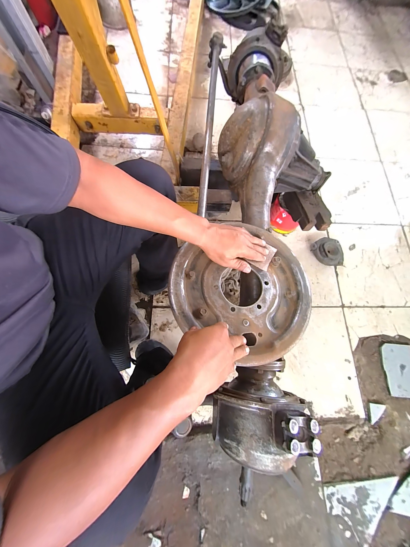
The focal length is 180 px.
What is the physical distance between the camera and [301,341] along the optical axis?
2.366ft

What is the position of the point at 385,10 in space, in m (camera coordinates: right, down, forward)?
(1.170, -1.706, 1.166)

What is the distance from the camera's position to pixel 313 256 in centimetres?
81.4

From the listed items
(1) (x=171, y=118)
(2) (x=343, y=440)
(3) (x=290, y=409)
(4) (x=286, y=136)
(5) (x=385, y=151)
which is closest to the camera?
(3) (x=290, y=409)

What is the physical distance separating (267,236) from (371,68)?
151.1 centimetres

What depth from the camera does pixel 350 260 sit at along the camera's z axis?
806mm

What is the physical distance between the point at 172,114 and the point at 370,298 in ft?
3.785

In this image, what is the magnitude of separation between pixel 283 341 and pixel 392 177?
1.165 metres

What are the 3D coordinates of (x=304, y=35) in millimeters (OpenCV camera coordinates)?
(668, -1590, 1199)

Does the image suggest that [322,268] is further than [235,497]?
Yes

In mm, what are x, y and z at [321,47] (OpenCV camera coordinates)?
(755, -1461, 1160)

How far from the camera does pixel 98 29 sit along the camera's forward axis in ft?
1.619

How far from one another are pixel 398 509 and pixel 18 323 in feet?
3.690

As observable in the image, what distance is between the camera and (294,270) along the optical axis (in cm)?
40.5

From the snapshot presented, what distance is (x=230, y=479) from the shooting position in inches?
22.36

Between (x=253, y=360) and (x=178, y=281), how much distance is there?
0.664ft

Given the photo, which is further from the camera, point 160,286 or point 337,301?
point 337,301

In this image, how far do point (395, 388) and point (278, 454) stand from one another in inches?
26.99

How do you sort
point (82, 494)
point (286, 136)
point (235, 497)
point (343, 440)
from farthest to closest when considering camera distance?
point (343, 440) → point (235, 497) → point (286, 136) → point (82, 494)

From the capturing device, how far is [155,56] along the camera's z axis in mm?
1079

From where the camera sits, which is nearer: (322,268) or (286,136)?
(286,136)

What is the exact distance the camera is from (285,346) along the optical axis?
1.111 ft

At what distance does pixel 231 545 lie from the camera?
527 millimetres
